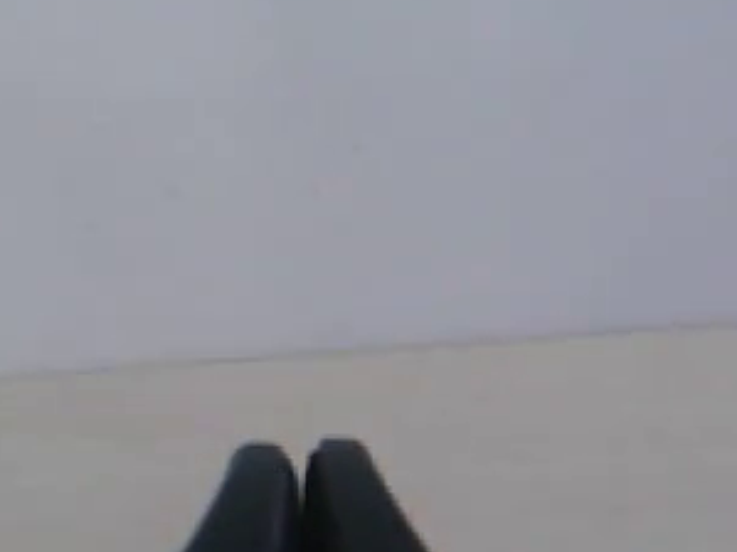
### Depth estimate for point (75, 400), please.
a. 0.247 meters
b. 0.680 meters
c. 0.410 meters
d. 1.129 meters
b

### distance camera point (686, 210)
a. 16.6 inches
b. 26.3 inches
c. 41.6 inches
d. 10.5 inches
b

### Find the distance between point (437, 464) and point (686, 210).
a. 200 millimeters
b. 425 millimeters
a

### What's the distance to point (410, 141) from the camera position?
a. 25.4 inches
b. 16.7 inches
a

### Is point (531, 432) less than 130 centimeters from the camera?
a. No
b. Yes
b

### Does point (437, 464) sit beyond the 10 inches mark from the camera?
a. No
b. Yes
b

